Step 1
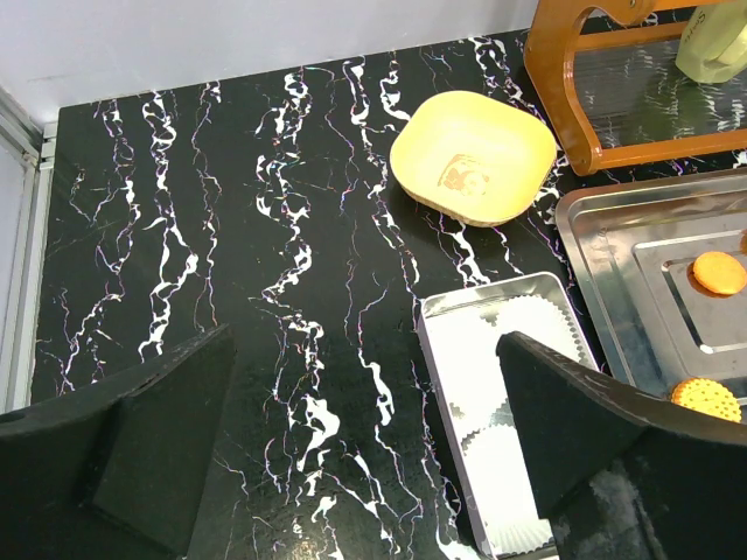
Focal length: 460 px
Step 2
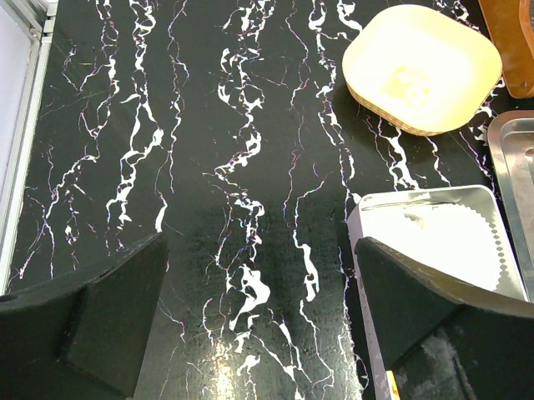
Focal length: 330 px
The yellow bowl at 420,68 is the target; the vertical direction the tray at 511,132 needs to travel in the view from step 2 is up.
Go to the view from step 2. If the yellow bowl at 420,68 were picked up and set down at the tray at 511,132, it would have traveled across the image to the right.
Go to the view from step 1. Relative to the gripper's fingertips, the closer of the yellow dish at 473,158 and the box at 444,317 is the box.
